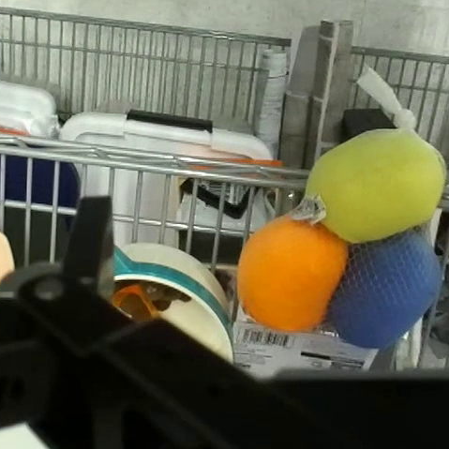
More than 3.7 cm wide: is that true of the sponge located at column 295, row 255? yes
